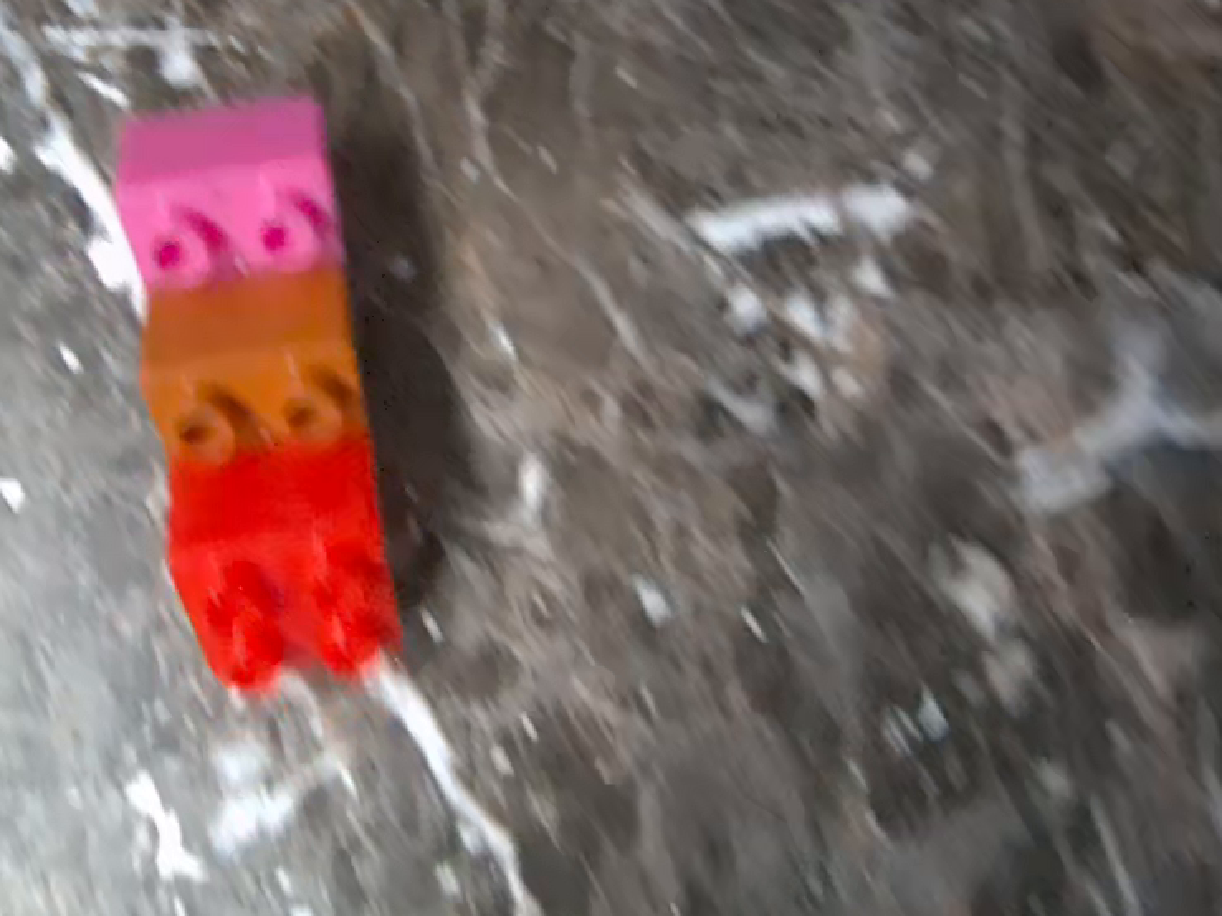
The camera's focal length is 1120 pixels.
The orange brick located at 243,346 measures 0.031 metres across.
